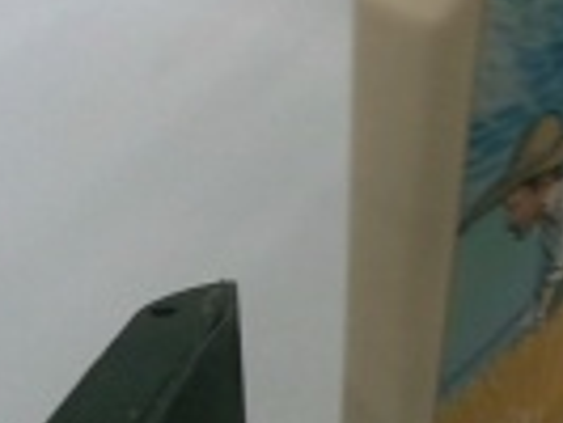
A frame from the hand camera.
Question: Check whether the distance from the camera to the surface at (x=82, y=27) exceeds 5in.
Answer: Yep.

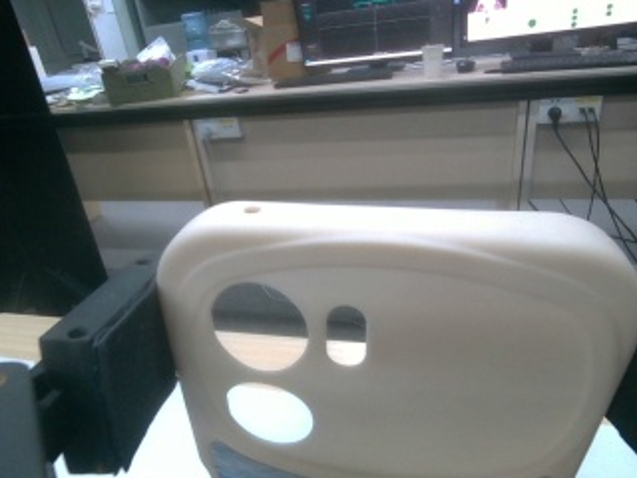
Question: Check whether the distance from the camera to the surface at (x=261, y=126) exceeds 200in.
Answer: Nope.

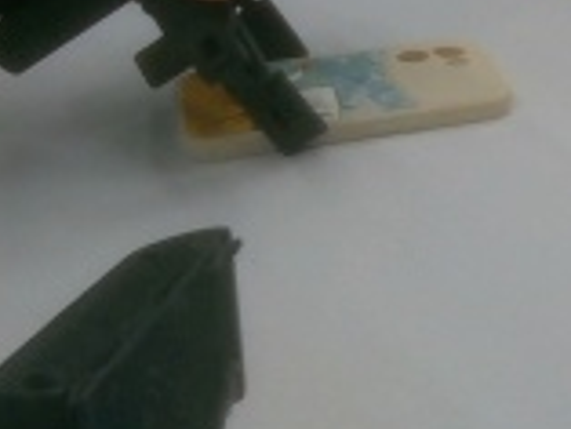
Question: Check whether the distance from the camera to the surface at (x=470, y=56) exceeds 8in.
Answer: Yep.

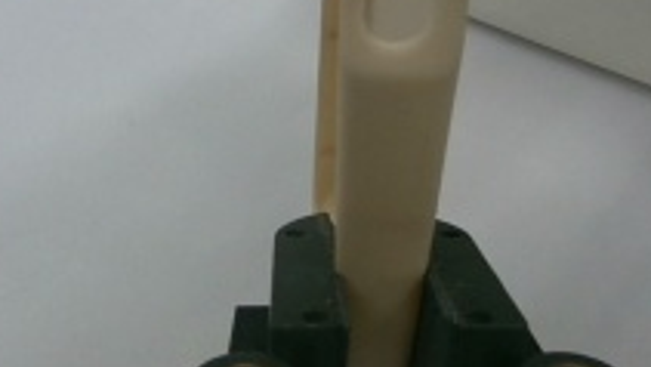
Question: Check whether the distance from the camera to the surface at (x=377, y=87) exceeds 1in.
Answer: Yep.

